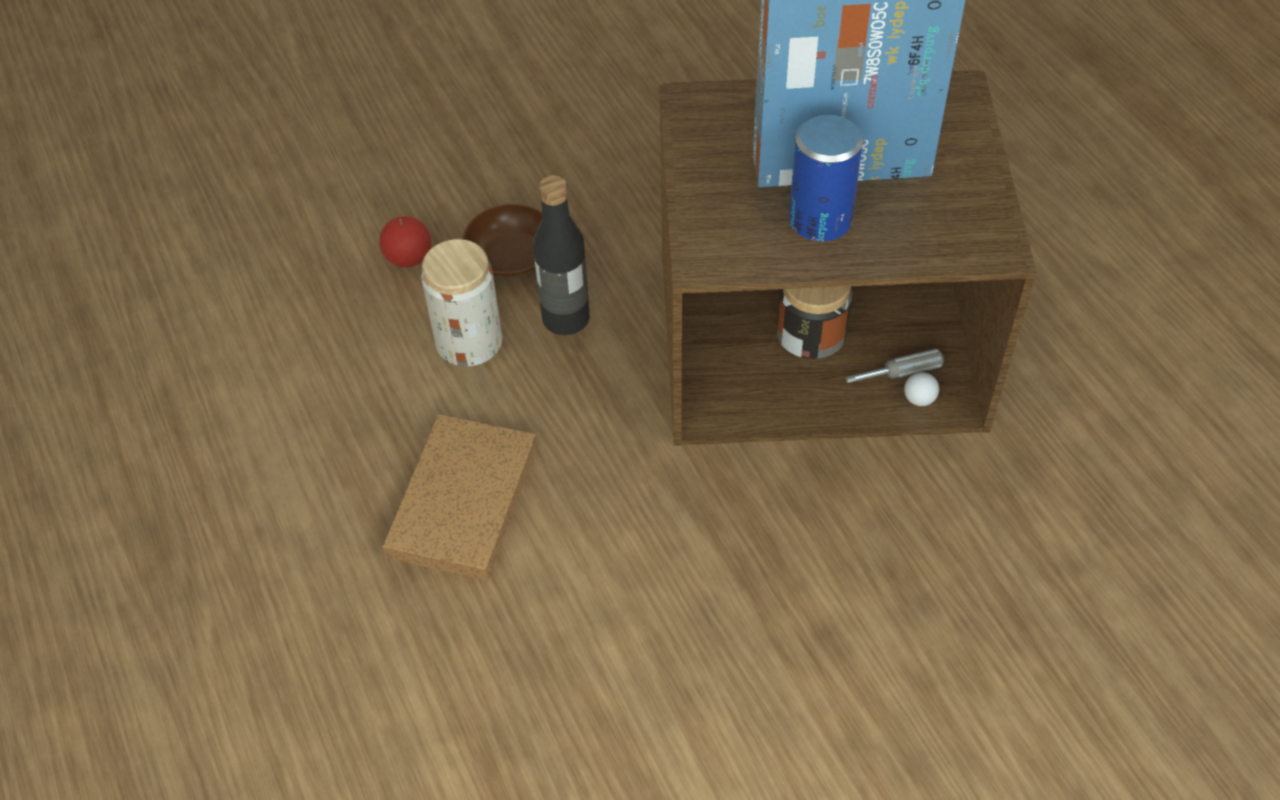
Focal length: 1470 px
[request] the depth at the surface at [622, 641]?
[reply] about 1.57 meters
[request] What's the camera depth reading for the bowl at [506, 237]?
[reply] about 1.91 meters
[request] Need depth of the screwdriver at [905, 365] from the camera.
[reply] about 1.74 meters
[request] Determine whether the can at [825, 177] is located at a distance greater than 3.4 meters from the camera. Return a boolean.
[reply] false
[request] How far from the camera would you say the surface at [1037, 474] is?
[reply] about 1.68 meters
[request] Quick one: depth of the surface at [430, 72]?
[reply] about 2.11 meters
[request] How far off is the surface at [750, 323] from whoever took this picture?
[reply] about 1.81 meters
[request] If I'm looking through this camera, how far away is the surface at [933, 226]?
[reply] about 1.53 meters
